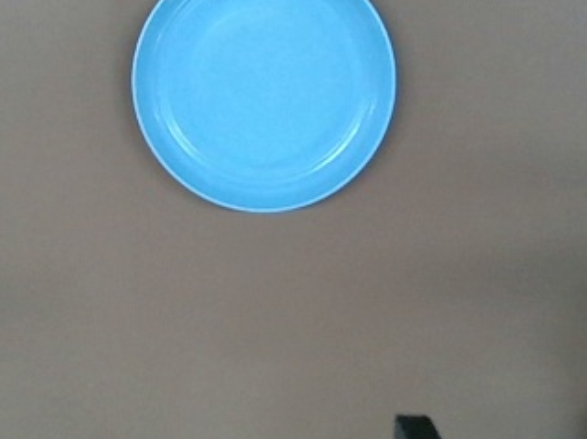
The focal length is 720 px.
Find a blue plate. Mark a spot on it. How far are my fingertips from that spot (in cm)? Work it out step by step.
Where the fingertips would meet: at (190, 432), depth ~ 16.4 cm
Blue plate: at (263, 58), depth ~ 55.3 cm
Forward = object depth - fingertip depth = 55.3 - 16.4 = 38.9 cm
Right of the fingertips ~ 3.1 cm
Down from the fingertips ~ -14.8 cm
Total distance = sqrt(forward**2 + right**2 + down**2) = sqrt(38.9**2 + 3.1**2 + (-14.8)**2) = 41.7 cm
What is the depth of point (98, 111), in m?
0.577
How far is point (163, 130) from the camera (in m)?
0.564
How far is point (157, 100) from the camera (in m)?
0.559
